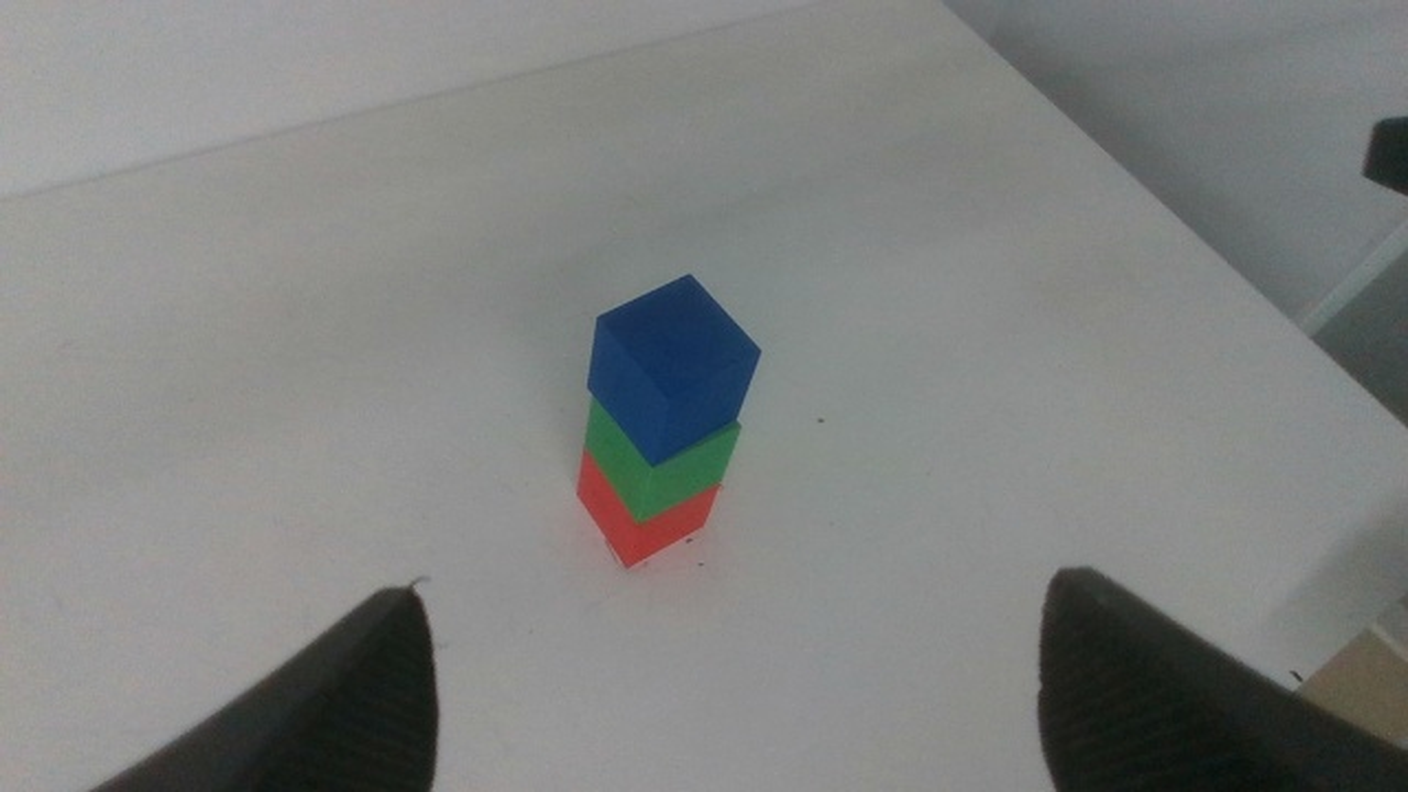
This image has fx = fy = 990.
In this gripper camera view, is the small matte dark-blue cube at pixel 676,353 too wide to fit between fingers that open to 1 in? (Y/N)
Answer:
Y.
Which is it in the photo: is the green cube at pixel 652,487 up or down from the small matte dark-blue cube at pixel 676,353?
Answer:
down
